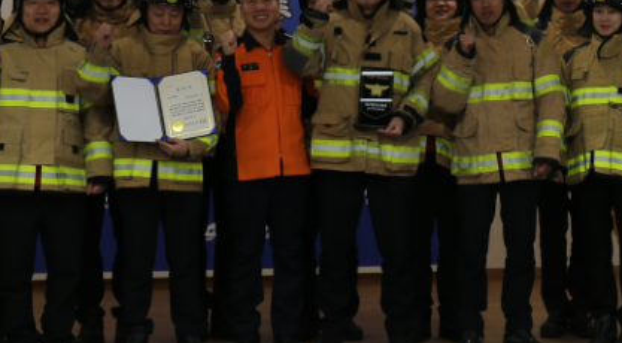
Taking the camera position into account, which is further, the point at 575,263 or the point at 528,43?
the point at 575,263

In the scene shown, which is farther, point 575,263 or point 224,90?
point 575,263

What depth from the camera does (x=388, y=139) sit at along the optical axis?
392 centimetres

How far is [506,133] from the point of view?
13.0 feet

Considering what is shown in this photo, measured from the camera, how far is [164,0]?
147 inches

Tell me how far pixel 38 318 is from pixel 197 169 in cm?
219

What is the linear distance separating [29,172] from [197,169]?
76cm

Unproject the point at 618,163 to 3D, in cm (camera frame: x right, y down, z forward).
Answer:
(147, -4, 405)

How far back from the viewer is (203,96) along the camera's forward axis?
3.80m

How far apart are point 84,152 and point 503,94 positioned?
78.9 inches

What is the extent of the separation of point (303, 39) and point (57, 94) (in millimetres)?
1154

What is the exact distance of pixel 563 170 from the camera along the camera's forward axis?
4.22 meters

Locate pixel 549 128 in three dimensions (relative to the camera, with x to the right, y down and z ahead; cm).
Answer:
(112, -20, 396)

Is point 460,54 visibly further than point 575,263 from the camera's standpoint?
No

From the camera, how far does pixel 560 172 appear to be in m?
4.16

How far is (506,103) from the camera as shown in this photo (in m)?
3.99

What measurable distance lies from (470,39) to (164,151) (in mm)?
1537

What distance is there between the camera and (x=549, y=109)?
13.1 ft

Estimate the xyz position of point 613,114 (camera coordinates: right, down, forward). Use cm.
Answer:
(147, -28, 410)

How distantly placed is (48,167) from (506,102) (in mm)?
2159

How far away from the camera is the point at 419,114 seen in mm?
3941
